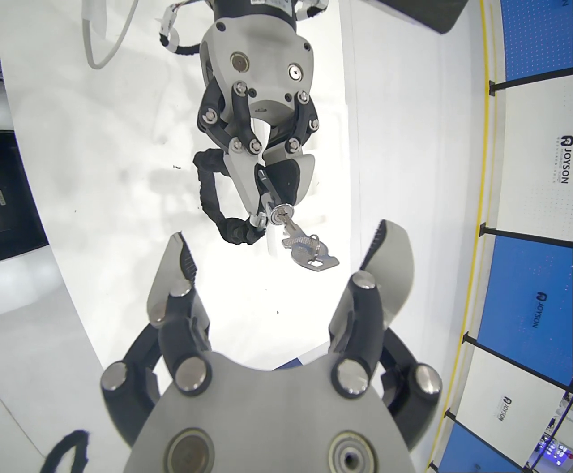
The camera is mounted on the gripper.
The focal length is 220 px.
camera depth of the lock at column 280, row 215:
15.6 centimeters
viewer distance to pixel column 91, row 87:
29.6 centimeters
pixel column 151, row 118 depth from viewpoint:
33.9 centimeters
